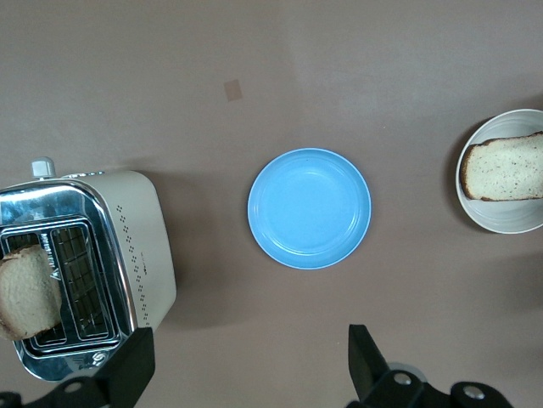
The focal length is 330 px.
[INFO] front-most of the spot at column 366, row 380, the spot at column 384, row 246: spot at column 366, row 380
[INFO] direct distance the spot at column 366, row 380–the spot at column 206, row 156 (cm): 46.7
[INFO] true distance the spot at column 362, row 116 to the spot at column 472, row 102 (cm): 17.7
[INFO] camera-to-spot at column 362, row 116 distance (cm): 52.8
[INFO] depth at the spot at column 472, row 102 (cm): 52.3
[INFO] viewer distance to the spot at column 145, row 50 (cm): 51.0
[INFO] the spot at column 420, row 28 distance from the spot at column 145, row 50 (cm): 42.9
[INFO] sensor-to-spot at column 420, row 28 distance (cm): 50.5
